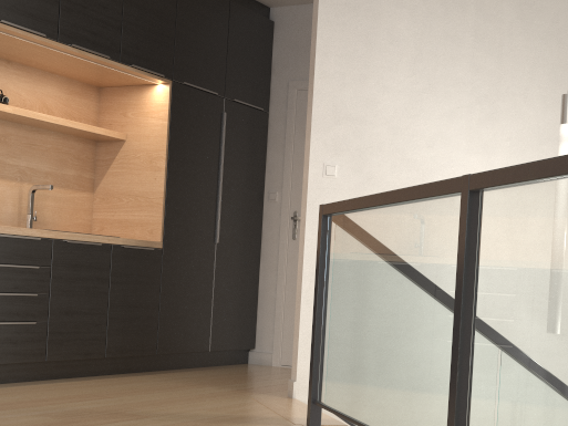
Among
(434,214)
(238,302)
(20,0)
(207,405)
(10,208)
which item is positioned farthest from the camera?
(238,302)

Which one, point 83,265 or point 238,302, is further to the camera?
point 238,302

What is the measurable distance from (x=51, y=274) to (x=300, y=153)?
7.96 ft

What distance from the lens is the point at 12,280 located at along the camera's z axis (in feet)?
17.3

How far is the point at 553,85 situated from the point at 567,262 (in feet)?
12.0

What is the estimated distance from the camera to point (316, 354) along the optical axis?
14.3 feet

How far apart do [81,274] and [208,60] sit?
1886mm

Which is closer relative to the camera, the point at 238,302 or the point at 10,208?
the point at 10,208

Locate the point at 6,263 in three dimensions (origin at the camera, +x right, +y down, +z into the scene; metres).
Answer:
(-1.48, 0.27, 5.26)

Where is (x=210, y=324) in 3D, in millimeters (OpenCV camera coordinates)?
(-513, 785, 6858)

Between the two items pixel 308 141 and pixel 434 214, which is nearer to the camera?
pixel 434 214

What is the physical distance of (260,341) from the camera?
7352 millimetres

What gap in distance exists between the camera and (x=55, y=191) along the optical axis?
6.38 meters

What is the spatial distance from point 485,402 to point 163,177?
13.0 ft

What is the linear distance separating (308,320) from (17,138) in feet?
7.13

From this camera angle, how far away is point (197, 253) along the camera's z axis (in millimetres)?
6714

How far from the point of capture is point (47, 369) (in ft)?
18.2

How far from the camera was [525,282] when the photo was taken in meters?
2.59

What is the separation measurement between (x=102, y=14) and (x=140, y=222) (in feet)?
4.48

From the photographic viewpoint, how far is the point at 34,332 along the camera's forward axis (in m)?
5.41

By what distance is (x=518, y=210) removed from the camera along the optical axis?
2661mm

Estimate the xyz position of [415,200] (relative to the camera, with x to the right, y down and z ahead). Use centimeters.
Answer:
(45, -4, 338)

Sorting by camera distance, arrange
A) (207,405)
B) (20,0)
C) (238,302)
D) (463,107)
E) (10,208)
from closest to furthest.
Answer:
(207,405), (20,0), (463,107), (10,208), (238,302)
